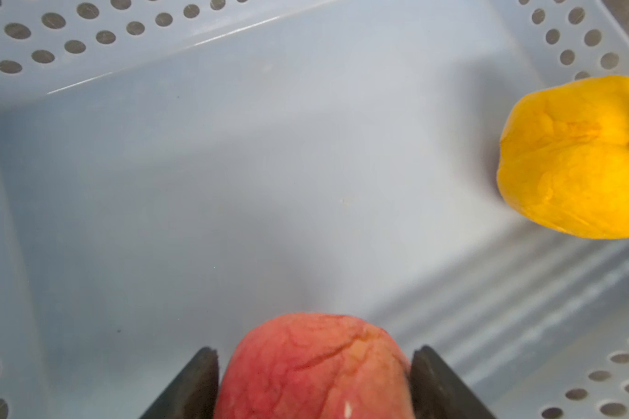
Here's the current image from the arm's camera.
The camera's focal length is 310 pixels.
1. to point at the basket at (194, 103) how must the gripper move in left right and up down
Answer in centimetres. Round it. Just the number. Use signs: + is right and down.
(-7, -5)
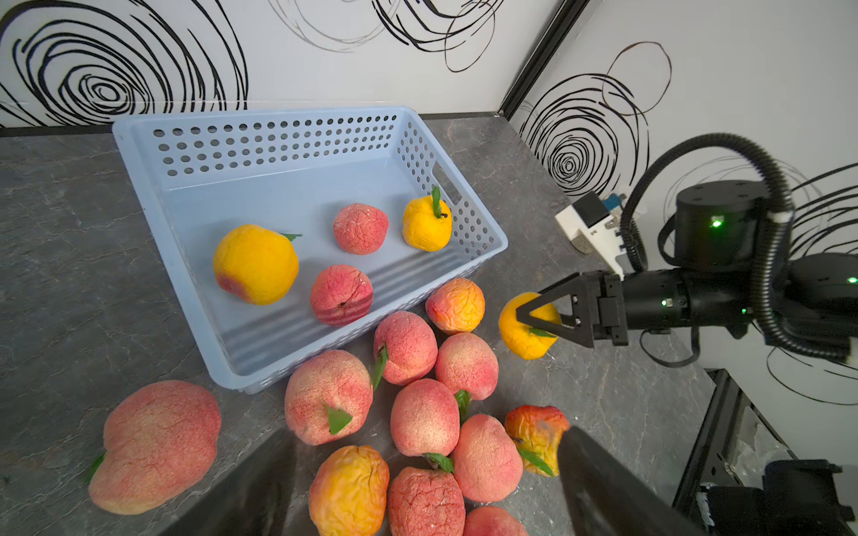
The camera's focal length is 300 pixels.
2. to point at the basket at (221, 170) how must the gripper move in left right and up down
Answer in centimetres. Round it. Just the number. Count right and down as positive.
(-24, -3)
